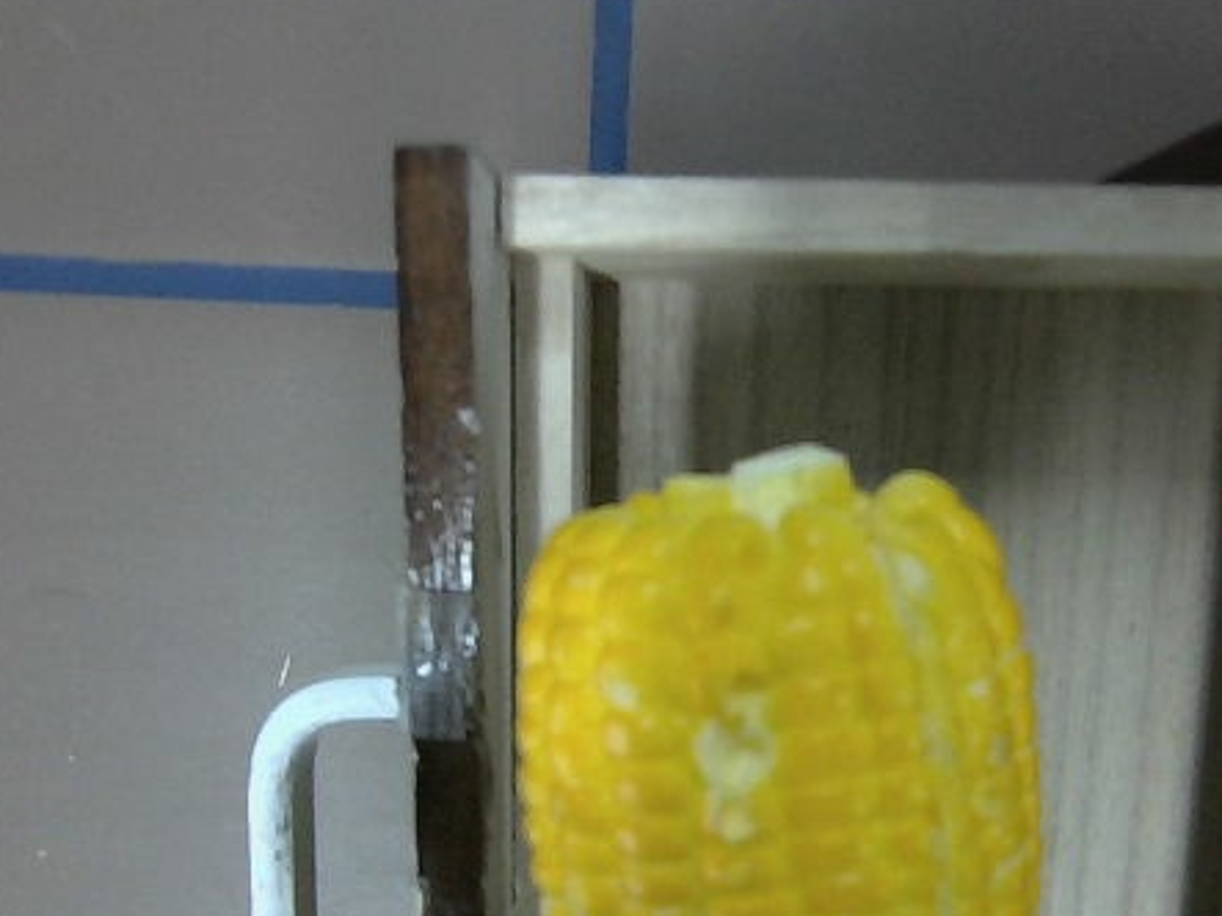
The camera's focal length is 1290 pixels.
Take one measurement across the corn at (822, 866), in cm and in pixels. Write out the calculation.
Physical span ≈ 4.9 cm
Endpoints: (533, 866), (1038, 866)
Span in pixels = 1038 - 533 = 505 px
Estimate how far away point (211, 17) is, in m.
0.34
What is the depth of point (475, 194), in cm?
17.2
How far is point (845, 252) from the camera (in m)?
0.19
